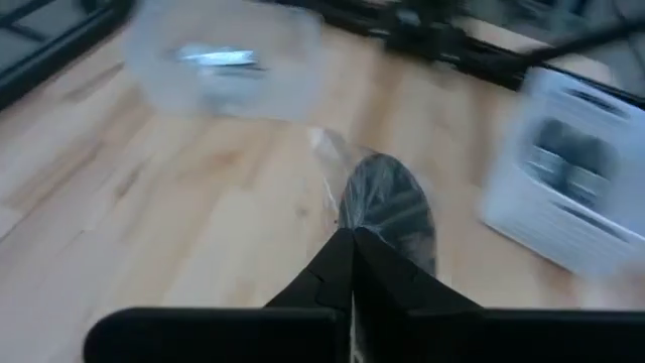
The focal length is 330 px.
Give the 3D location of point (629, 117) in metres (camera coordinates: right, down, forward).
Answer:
(0.334, -0.074, 0.353)

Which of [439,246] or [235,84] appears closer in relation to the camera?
[439,246]

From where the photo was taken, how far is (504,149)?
39.0 centimetres

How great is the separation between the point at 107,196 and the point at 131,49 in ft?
0.623

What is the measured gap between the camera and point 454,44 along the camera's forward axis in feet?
1.479

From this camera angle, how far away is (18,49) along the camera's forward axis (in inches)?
12.87

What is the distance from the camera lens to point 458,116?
0.407 metres

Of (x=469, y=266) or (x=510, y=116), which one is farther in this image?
(x=510, y=116)

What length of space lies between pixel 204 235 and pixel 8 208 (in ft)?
0.477

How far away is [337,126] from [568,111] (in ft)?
0.890

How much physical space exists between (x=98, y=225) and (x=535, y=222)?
14.54 inches

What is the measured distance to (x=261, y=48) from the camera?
0.403 m

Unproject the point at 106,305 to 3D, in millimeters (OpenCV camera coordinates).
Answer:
(-151, 83, 223)

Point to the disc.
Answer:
[390, 211]

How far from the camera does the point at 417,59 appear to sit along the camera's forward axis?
1.504 feet

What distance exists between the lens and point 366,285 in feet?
0.269

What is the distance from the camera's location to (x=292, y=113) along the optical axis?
0.355 m

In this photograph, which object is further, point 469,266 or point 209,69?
point 209,69
